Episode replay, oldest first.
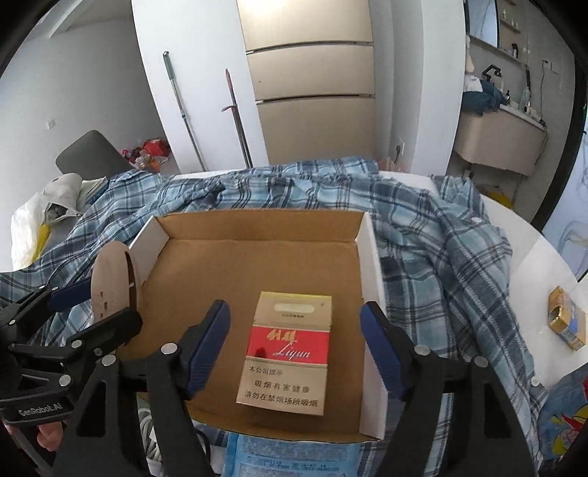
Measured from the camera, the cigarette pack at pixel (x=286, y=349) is 13.9 centimeters away.
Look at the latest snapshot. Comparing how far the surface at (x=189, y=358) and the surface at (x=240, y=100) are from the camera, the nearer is the surface at (x=189, y=358).
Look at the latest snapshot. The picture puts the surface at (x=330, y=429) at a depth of 11.5 centimeters.
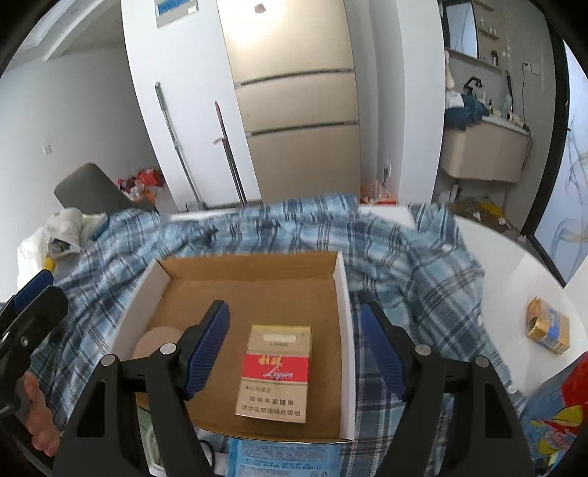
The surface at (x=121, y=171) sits 221.7 centimeters from the camera.
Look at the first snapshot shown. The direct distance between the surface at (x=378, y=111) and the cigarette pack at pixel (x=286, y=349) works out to 156.5 centimeters.
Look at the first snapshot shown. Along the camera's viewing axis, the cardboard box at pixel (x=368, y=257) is 17.8 centimeters out.
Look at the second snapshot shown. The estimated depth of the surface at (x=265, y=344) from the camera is 18.4 centimeters.
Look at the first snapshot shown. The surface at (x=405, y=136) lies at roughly 109.6 centimeters from the camera.
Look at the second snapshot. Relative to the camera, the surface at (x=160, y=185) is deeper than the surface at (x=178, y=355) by 242.3 centimeters.
